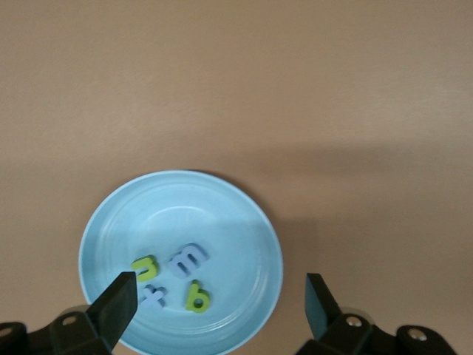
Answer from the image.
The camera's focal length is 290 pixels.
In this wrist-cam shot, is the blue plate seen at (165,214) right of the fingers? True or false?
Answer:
False
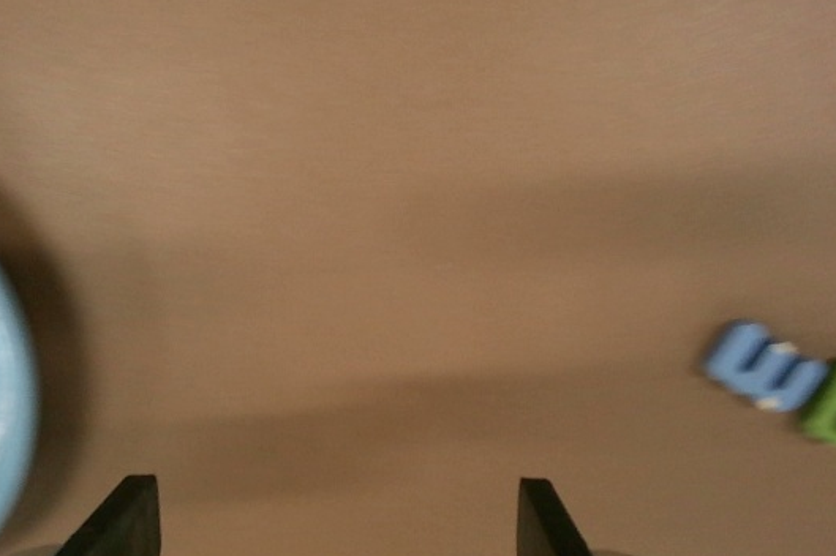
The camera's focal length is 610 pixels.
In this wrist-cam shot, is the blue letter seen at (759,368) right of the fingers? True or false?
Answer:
True
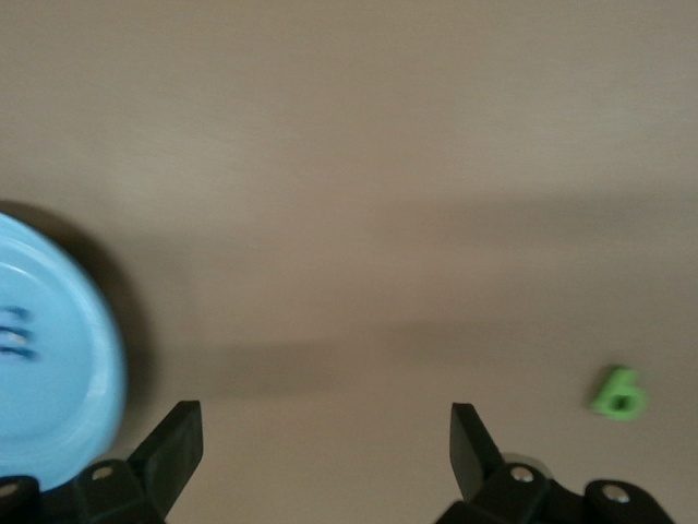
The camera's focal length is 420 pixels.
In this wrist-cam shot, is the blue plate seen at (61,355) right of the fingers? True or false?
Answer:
False
